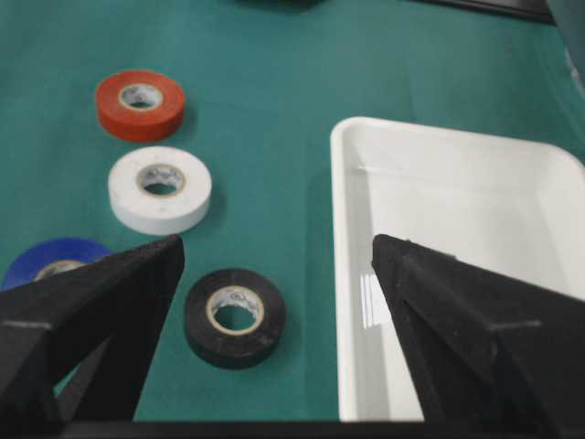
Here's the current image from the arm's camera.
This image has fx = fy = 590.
[request] how far is pixel (196, 79) from pixel (494, 153) in real life
In inches, please. Leave out the unit.
[reply] 11.0
[request] How far back from pixel (421, 317) is pixel (494, 153) along the optical axis? In inches, please. Leave out the unit.
[reply] 15.2
[request] How far does pixel (528, 103) sit from pixel (355, 111)? In inches, please. Leave out the unit.
[reply] 7.9
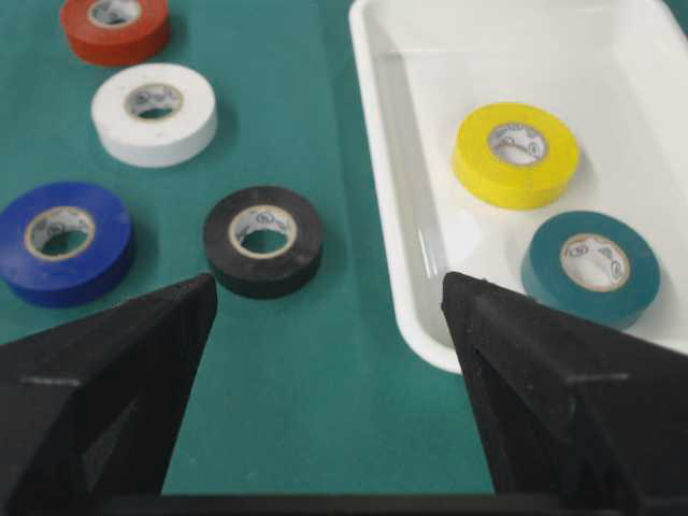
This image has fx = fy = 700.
[request] how far is pixel (83, 261) from pixel (41, 49) in real life
In inches, please. Leave out the unit.
[reply] 8.1
[request] How far back from pixel (565, 296) is pixel (90, 71) along the optical axis? In inches, please. Leave out the unit.
[reply] 4.5
[request] How far does pixel (542, 180) sit from pixel (515, 157)? In inches, please. Leave out the unit.
[reply] 1.4
